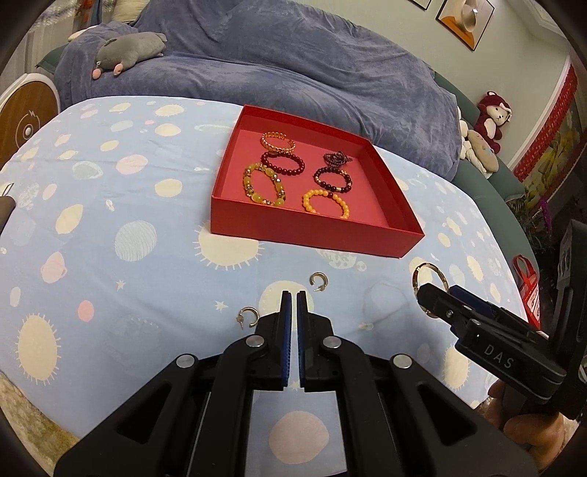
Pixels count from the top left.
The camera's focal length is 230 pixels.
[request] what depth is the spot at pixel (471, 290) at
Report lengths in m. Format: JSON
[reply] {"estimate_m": 0.298}
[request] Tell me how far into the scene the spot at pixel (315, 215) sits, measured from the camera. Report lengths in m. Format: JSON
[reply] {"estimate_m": 0.202}
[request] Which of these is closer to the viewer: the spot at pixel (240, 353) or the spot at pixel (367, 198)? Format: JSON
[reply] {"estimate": "spot at pixel (240, 353)"}
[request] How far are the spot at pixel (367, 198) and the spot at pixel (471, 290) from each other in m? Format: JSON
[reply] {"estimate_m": 0.254}
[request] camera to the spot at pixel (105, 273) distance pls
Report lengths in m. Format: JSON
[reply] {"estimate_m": 0.149}
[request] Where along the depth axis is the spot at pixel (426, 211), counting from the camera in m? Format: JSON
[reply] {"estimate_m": 0.394}
